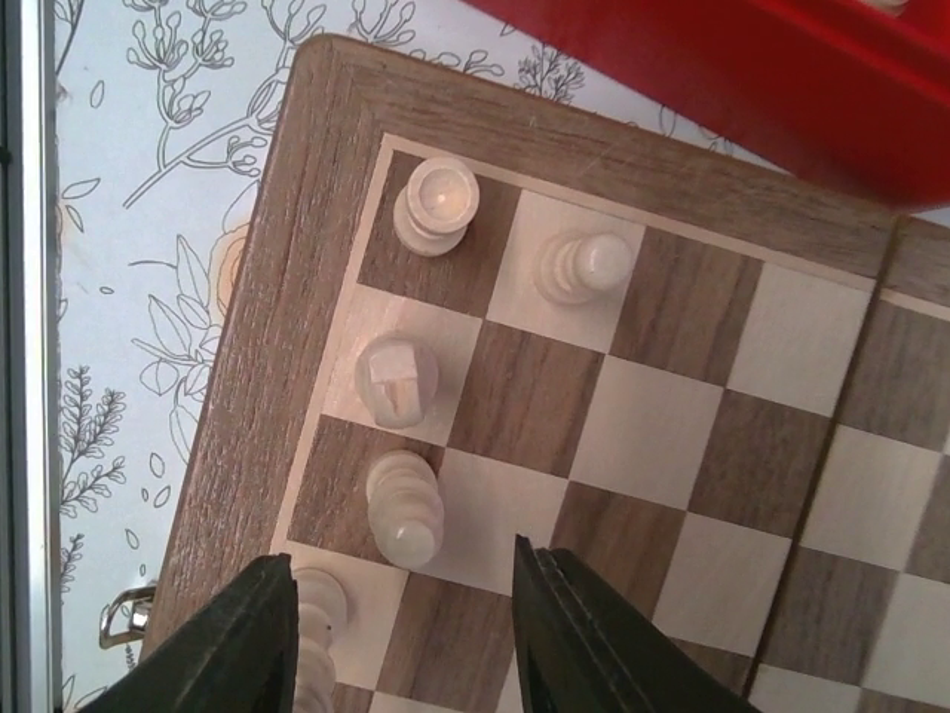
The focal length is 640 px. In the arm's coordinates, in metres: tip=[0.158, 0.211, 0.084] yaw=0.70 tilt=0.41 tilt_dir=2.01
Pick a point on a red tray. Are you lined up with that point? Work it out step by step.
Red tray: at (873, 100)
Spot straight below the gripper: (412, 559)
Gap right in the picture ≈ 0.098 m
Gap up in the picture ≈ 0.086 m
Picture right, in the arm's axes = (cos(yaw), sin(yaw)) = (cos(0.70), sin(0.70)) = (0.765, 0.644)
Picture up, in the arm's axes = (-sin(yaw), cos(yaw)) = (-0.644, 0.765)
Move = gap right × picture right + gap up × picture up = 0.098 × (0.765, 0.644) + 0.086 × (-0.644, 0.765) = (0.020, 0.129) m
Target = tip + move = (0.158, 0.211) + (0.020, 0.129) = (0.178, 0.340) m
Length of the move = √(0.020² + 0.129²) = 0.131 m
Lined up (within 0.02 m)? 0.131 ≥ 0.02, so no
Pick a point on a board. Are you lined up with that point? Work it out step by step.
Board: at (633, 437)
Spot straight below the gripper: (412, 559)
Gap right in the picture ≈ 0.056 m
Gap up in the picture ≈ 0.013 m
Picture right, in the arm's axes = (cos(yaw), sin(yaw)) = (cos(0.70), sin(0.70)) = (0.765, 0.644)
Picture up, in the arm's axes = (-sin(yaw), cos(yaw)) = (-0.644, 0.765)
Move = gap right × picture right + gap up × picture up = 0.056 × (0.765, 0.644) + 0.013 × (-0.644, 0.765) = (0.034, 0.046) m
Target = tip + move = (0.158, 0.211) + (0.034, 0.046) = (0.192, 0.257) m
Length of the move = √(0.034² + 0.046²) = 0.057 m
Lined up (within 0.02 m)? 0.057 ≥ 0.02, so no
